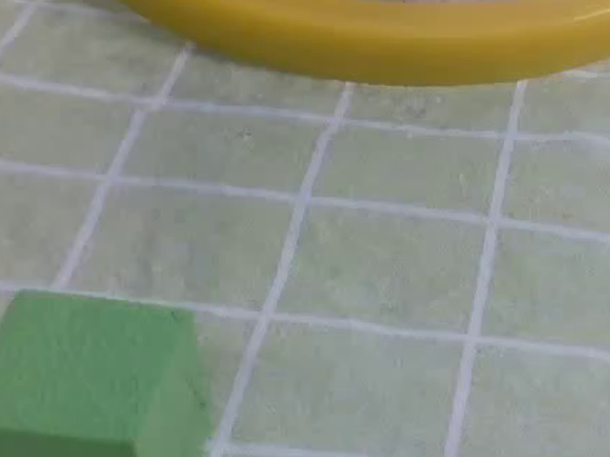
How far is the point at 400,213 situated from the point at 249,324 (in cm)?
5.3

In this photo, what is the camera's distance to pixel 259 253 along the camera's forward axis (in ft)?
1.06

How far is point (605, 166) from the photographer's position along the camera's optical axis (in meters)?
0.34

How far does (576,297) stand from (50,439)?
0.13m

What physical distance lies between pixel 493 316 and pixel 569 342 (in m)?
0.02

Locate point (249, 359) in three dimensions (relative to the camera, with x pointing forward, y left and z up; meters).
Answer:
(0.297, 0.012, -0.029)

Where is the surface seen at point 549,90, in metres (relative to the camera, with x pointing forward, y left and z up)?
(0.373, -0.070, 0.040)

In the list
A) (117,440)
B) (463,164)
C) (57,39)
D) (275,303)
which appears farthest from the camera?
(57,39)

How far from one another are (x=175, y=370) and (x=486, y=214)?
10.9cm

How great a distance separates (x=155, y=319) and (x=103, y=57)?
150 mm

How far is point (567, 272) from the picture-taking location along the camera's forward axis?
0.31m

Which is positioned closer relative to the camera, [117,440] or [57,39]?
[117,440]

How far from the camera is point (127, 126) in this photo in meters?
0.37

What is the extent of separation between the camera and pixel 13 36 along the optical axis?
40.0cm

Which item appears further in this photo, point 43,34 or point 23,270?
point 43,34

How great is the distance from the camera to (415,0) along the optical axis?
380 millimetres

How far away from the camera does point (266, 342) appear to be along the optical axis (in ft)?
0.99

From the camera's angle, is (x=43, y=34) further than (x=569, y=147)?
Yes

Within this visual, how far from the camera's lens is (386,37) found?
0.37 m

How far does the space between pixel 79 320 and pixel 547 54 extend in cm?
17.6

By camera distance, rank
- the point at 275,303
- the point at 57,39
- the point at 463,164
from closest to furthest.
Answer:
the point at 275,303, the point at 463,164, the point at 57,39

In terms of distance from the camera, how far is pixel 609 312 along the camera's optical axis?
0.30m

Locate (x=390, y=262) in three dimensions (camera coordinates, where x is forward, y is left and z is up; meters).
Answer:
(0.319, -0.020, -0.008)
